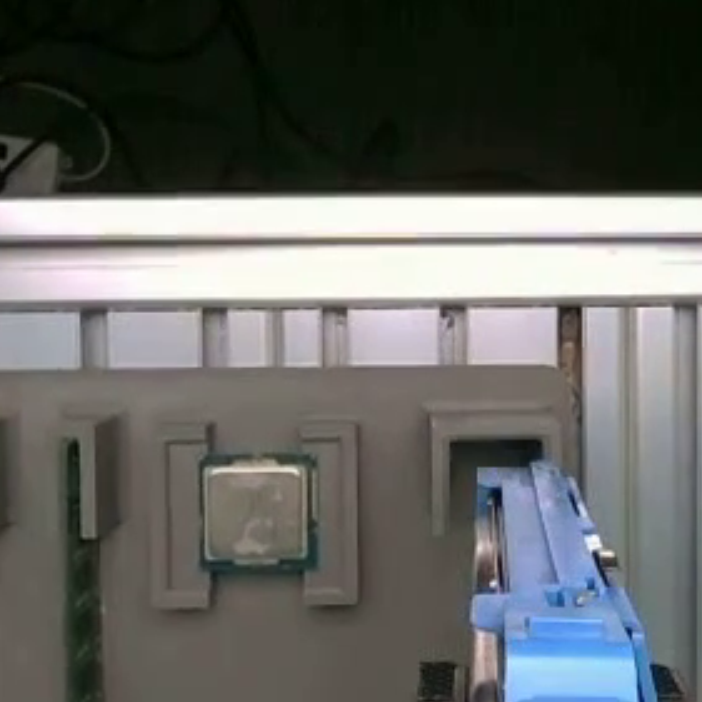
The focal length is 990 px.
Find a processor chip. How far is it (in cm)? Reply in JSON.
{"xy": [256, 515], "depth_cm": 31.0}
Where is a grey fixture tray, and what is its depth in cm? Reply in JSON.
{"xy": [373, 680], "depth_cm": 32.5}
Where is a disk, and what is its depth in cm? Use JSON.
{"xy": [550, 585], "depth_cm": 15.3}
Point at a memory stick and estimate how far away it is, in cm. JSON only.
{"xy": [83, 620], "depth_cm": 30.4}
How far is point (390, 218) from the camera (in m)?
0.331
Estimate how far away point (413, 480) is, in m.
0.324
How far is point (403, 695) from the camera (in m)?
0.326
